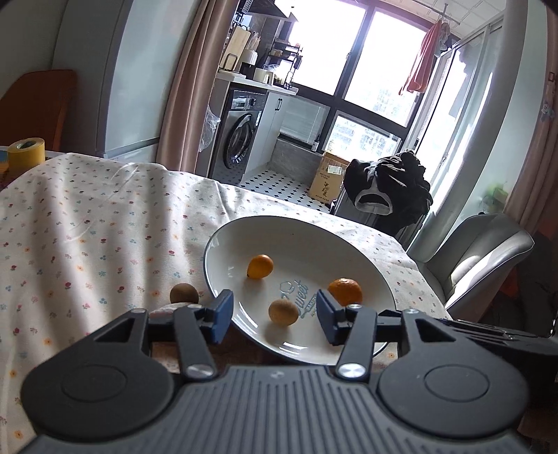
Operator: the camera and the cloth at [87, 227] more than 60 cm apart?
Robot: No.
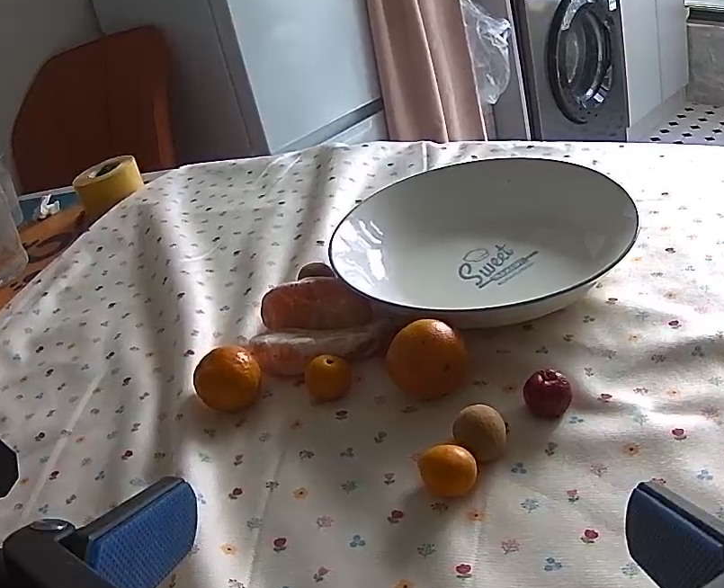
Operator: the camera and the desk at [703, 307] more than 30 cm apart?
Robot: Yes.
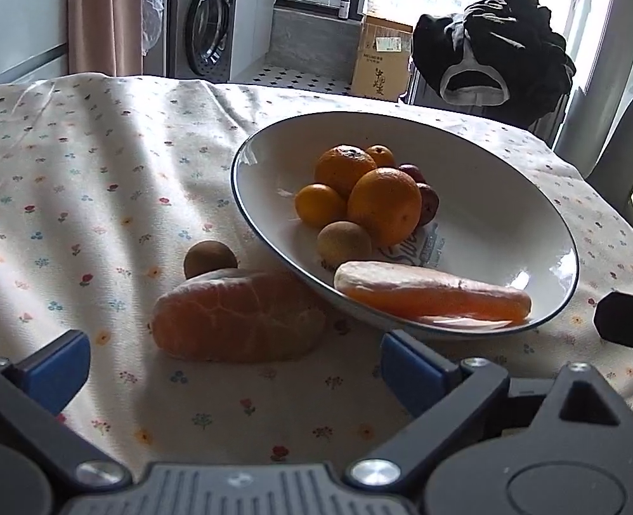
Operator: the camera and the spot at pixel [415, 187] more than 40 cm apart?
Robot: No.
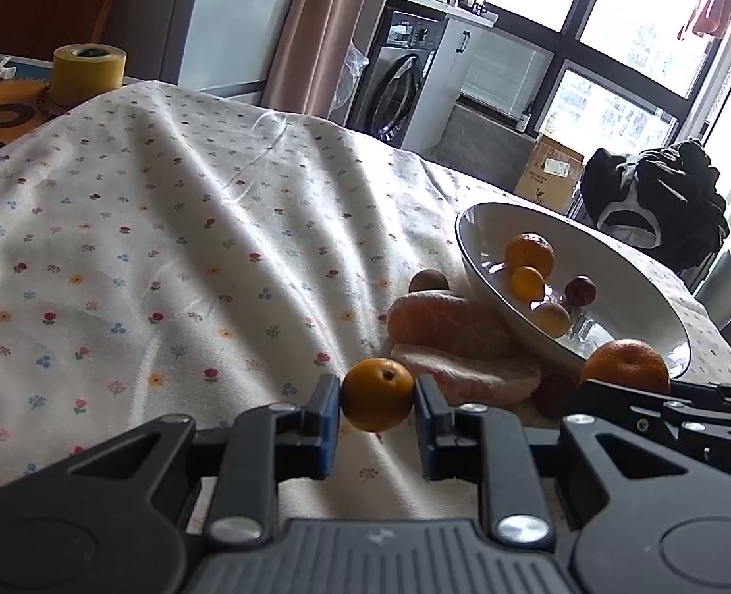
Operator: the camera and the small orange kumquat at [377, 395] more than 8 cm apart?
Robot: Yes.
